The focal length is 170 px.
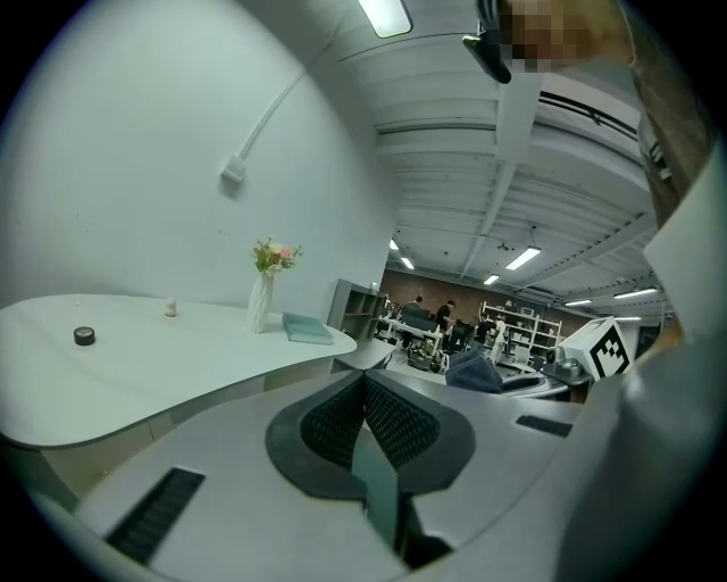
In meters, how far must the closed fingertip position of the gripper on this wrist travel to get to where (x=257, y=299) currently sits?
0.50

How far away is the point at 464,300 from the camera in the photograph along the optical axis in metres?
4.94

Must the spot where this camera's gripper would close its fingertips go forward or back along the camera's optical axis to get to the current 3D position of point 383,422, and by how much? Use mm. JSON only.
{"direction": "back", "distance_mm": 27}

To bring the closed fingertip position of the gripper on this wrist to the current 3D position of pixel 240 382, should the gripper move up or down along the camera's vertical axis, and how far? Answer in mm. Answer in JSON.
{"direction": "down", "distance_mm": 123}

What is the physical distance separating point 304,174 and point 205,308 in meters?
0.82

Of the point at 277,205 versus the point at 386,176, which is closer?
the point at 277,205

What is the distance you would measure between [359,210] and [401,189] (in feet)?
4.04

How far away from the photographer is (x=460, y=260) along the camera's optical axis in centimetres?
443.8

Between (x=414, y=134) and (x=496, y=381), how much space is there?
193.4 centimetres

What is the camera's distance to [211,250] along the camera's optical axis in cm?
54.0

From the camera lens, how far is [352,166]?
3.829 ft

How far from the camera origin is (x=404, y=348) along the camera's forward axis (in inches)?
182.93

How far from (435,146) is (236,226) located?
163.9 cm

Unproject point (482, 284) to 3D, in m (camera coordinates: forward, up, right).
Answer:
(4.756, 0.169, 3.698)

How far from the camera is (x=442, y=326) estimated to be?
4.27m

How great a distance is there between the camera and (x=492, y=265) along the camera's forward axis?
159.50 inches

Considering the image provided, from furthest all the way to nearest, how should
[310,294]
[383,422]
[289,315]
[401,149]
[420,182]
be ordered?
1. [420,182]
2. [401,149]
3. [310,294]
4. [289,315]
5. [383,422]

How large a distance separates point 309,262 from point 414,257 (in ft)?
14.28

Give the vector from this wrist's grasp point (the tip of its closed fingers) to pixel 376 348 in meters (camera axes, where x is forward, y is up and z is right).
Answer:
(1.680, -0.572, 0.132)

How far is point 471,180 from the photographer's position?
5.450 feet

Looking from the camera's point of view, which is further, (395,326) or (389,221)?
(395,326)

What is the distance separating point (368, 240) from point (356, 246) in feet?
0.83

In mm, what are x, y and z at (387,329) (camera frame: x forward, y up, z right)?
(4421, -1021, 640)

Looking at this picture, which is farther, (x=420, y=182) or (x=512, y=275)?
(x=512, y=275)

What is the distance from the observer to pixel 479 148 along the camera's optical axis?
102.8 centimetres

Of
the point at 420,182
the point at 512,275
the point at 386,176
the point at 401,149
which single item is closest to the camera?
the point at 401,149

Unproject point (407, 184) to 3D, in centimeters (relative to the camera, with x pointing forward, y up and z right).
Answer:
(216.0, 148.1, 61.3)
